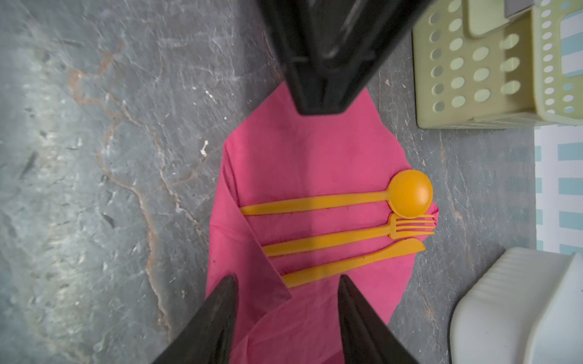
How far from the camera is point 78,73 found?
0.292 ft

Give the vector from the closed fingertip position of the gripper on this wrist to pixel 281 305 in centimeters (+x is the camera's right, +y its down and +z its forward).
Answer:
(-0.2, 2.8, 3.5)

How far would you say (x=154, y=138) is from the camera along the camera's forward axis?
0.102 meters

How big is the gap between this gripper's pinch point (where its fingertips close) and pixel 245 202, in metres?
0.050

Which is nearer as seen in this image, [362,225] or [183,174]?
[183,174]

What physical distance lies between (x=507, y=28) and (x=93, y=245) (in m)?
0.274

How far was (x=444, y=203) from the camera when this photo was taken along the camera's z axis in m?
0.234

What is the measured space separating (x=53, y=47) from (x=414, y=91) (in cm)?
26.1

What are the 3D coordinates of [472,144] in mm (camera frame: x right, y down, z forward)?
(243, -37, 267)

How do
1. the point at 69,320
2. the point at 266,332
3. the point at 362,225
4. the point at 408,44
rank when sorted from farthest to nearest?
the point at 408,44 > the point at 362,225 > the point at 266,332 > the point at 69,320

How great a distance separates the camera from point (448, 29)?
0.567 ft

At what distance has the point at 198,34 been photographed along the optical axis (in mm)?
112

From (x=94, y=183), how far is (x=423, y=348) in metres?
0.310

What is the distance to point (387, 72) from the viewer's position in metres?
0.188

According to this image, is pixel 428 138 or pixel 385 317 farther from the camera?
pixel 428 138

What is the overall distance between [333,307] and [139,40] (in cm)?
19.5

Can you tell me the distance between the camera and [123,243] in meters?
0.096

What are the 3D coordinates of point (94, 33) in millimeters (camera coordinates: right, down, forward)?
(-87, -59, 92)

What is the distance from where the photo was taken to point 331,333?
15.0 centimetres

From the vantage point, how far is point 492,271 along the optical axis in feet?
0.893

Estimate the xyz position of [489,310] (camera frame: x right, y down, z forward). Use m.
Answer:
(0.217, 0.137, 0.218)

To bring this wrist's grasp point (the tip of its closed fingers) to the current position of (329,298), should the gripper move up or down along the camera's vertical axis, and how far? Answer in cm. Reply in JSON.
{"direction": "down", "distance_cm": 3.6}

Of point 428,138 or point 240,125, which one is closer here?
point 240,125

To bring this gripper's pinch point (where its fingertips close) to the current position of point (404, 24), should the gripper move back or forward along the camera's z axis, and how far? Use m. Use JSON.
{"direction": "back", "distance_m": 0.052}

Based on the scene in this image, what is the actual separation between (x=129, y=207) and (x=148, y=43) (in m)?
0.076

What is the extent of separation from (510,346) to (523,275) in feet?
0.361

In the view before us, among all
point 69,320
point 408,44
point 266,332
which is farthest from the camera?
point 408,44
